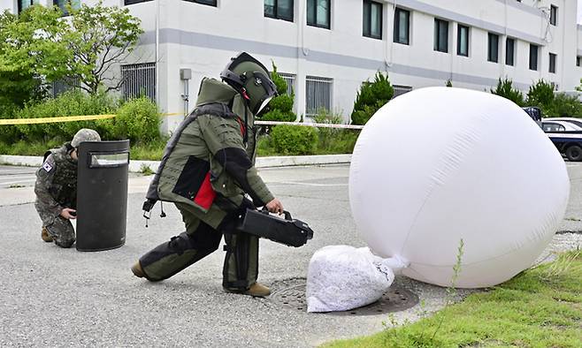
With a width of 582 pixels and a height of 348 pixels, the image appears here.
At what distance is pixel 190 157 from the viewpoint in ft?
16.8

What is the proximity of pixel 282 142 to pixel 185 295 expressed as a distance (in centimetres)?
1480

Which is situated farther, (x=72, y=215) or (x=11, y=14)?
(x=11, y=14)

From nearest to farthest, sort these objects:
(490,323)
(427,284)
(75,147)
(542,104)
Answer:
(490,323)
(427,284)
(75,147)
(542,104)

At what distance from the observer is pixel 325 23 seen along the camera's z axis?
79.8 feet

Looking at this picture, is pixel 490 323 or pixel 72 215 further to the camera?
pixel 72 215

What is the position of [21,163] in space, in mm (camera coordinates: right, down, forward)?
(-7489, -283, 19078)

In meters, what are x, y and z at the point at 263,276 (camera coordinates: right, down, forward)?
(-0.24, 0.90, 6.00)

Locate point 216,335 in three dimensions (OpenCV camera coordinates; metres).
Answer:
(-0.47, 1.02, 4.32)

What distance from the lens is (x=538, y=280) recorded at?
566cm

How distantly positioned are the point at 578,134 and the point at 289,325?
70.3ft

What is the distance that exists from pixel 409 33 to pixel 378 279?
2478 cm

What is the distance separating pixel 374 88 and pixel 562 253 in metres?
17.5

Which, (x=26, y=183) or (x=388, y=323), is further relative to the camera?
(x=26, y=183)

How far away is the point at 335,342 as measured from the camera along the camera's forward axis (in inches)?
163

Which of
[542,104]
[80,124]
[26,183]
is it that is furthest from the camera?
[542,104]

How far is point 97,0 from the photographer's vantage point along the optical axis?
806 inches

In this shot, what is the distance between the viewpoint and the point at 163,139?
61.3 feet

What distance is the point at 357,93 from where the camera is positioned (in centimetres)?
2491

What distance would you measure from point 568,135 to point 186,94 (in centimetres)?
1326

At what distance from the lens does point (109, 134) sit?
60.1 ft

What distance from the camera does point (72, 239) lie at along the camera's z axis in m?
7.15

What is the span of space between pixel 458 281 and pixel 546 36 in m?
36.6
